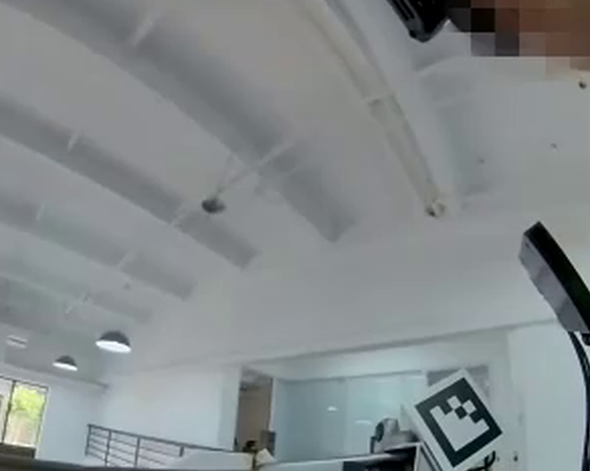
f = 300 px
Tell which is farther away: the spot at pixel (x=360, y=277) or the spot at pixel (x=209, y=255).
The spot at pixel (x=209, y=255).
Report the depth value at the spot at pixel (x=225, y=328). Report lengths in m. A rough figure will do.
~4.3 m.
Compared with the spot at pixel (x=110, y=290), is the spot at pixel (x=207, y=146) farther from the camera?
No.
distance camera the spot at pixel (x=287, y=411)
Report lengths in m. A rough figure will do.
~5.0 m.
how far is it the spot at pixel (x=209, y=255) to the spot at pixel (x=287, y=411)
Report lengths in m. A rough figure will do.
~3.2 m.
